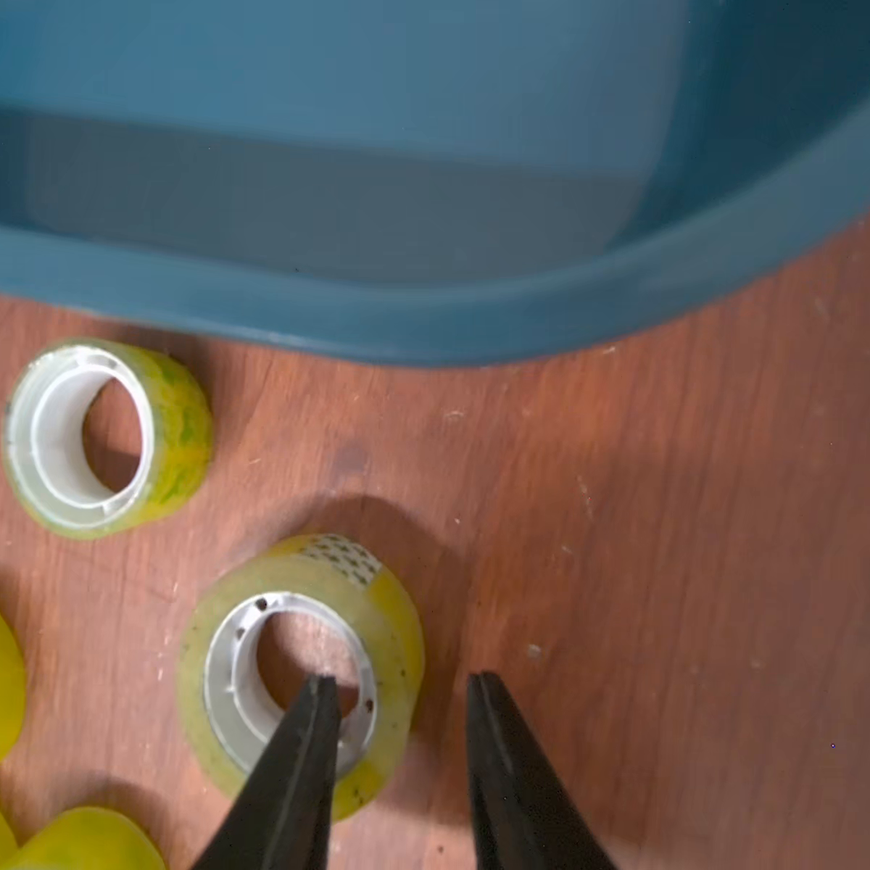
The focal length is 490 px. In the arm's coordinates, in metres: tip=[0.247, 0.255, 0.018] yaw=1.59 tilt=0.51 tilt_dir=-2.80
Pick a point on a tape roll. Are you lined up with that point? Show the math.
Tape roll: at (222, 678)
Where the gripper would land: (415, 708)
Gap right in the picture: about -0.039 m
Gap up in the picture: about 0.005 m
Picture right, in the arm's axes = (cos(yaw), sin(yaw)) = (cos(1.59), sin(1.59)) = (-0.019, 1.000)
Picture up, in the arm's axes = (-sin(yaw), cos(yaw)) = (-1.000, -0.019)
Move = gap right * picture right + gap up * picture up = -0.039 * (-0.019, 1.000) + 0.005 * (-1.000, -0.019) = (-0.004, -0.039) m
New position = tip + move = (0.247, 0.255) + (-0.004, -0.039) = (0.243, 0.216) m
Length of the move = sqrt((-0.004)^2 + (-0.039)^2) = 0.039 m
Lined up (within 0.02 m)? 0.039 >= 0.02, so no
